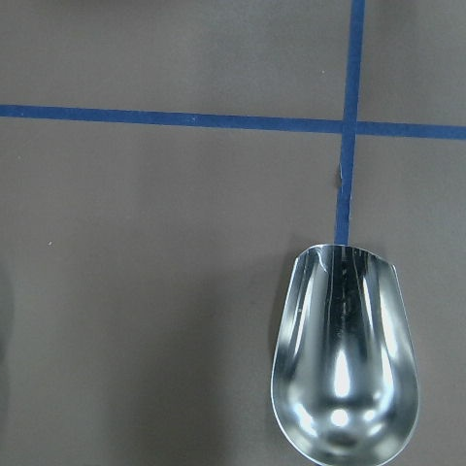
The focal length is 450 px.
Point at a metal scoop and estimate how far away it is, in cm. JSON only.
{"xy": [345, 400], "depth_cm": 30.8}
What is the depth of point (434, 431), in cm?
32.7
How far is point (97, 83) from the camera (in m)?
0.36
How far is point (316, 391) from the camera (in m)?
0.31
